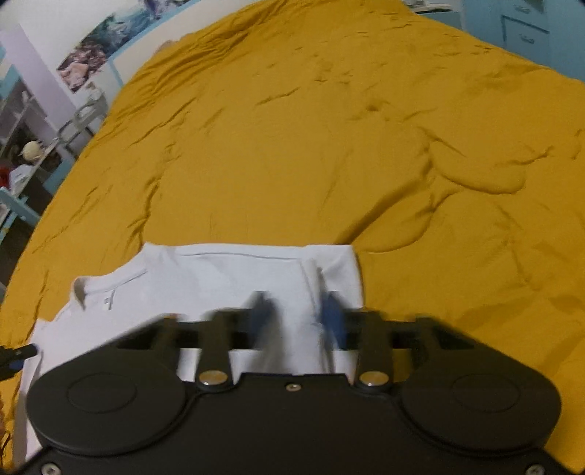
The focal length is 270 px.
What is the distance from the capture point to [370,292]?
5.99 inches

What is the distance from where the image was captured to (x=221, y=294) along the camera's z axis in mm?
170

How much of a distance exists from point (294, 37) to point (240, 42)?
0.32 meters

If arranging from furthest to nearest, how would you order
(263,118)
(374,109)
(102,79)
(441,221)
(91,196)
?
(102,79), (91,196), (263,118), (374,109), (441,221)

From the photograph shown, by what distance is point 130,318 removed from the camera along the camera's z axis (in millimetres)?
188

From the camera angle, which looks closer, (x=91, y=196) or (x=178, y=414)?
(x=178, y=414)

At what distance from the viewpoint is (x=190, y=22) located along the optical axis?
110.0cm

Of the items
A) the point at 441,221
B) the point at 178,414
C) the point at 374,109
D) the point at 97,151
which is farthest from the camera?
the point at 97,151

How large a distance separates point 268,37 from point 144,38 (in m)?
0.90

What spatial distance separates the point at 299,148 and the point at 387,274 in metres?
0.18

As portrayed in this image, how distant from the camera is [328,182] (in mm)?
226

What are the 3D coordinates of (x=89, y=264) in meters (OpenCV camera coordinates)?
(-0.306, 0.036, 0.317)

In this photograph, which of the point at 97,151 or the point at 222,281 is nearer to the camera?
the point at 222,281

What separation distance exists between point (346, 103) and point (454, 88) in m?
0.14

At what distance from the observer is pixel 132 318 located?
0.19 metres

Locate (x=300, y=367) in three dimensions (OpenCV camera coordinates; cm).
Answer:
(0.2, 6.2, 12.3)

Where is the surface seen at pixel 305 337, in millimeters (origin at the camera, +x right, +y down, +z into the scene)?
(4, 49, 131)

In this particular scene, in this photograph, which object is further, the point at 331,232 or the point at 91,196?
the point at 91,196

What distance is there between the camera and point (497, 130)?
0.19 metres

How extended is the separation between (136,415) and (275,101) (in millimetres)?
443

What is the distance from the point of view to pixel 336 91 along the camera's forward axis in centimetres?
34.5

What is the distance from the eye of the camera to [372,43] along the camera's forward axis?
0.48 metres

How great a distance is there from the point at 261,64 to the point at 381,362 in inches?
31.10
